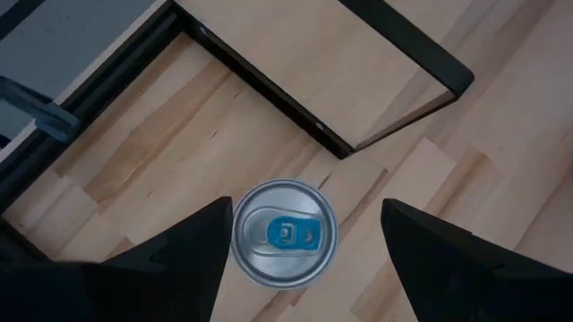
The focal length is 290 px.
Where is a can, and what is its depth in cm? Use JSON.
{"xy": [285, 227], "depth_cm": 13.0}
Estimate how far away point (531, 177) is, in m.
0.288
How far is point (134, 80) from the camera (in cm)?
27.5
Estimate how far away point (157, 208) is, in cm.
26.3
